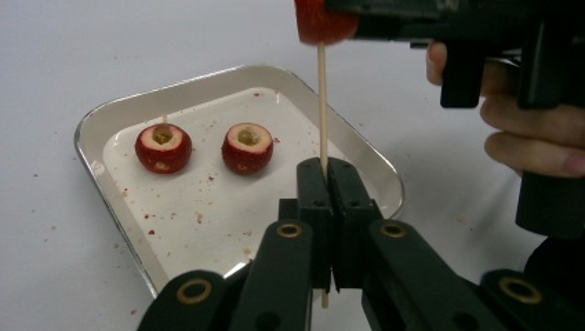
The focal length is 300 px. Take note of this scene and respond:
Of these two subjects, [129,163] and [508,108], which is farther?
[129,163]

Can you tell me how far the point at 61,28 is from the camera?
232mm

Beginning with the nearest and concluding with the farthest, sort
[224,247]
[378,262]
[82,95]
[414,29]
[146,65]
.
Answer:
[378,262] → [414,29] → [224,247] → [82,95] → [146,65]

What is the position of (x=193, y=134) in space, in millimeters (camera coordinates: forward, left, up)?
(193, 64, 20)

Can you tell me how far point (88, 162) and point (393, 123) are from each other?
0.716 ft

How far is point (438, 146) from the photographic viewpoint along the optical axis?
0.248 meters

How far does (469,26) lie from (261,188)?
0.131 m

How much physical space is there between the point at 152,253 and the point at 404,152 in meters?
0.187

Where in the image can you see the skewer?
(323, 117)

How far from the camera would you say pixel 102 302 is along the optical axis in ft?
0.422

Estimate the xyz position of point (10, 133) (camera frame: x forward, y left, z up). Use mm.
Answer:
(168, 159, 18)

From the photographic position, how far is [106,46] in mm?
230

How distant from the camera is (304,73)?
0.881 feet

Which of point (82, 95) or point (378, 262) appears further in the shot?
point (82, 95)

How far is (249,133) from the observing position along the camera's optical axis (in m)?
0.181

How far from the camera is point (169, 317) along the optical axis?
0.050 m

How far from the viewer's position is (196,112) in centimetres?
20.5

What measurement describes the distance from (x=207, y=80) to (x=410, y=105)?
182mm
